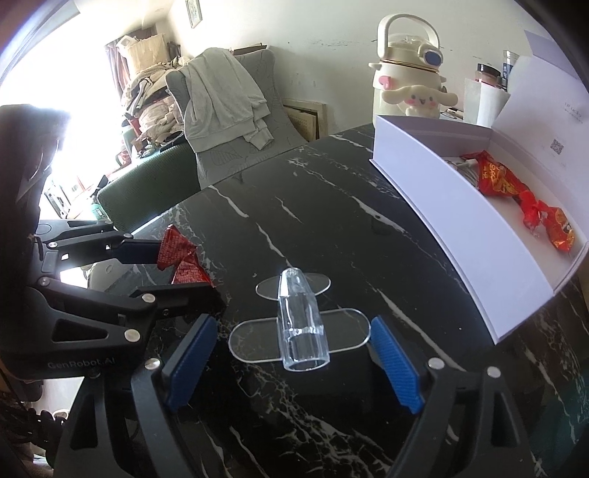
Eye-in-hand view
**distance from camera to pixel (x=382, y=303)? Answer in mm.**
About 129 millimetres.

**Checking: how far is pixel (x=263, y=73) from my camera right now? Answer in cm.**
Close to 68.9 centimetres.

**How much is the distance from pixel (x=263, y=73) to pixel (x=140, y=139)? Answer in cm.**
145.5 centimetres

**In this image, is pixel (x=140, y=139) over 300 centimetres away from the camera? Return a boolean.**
false

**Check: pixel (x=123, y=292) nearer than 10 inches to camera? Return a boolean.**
true

